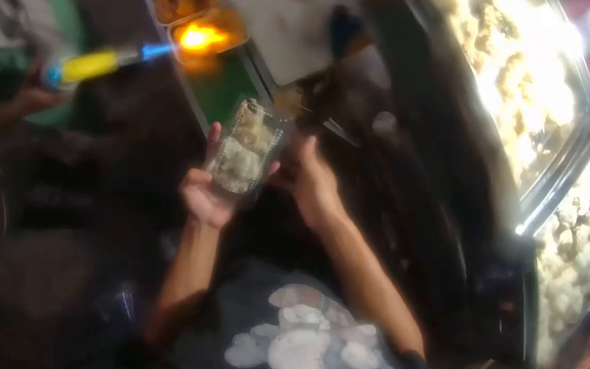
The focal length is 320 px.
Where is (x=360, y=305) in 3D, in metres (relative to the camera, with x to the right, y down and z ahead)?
(0.098, 0.176, 0.441)

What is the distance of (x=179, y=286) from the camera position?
48.2cm

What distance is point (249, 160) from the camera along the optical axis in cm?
46.3

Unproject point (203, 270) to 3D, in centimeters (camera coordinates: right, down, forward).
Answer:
(-14.2, 14.3, 49.9)

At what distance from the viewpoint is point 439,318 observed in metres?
0.675

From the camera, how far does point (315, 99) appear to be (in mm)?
622

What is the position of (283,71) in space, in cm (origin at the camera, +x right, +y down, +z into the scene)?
(-1.9, -22.1, 61.1)

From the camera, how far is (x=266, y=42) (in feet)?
1.981

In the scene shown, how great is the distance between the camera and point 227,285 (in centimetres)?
44.5

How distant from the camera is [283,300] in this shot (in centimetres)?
41.2

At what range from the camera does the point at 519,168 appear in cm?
44.8

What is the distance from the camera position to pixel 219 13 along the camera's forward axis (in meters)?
0.580

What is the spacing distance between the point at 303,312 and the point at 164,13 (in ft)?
1.976

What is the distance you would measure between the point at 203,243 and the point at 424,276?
0.477 m
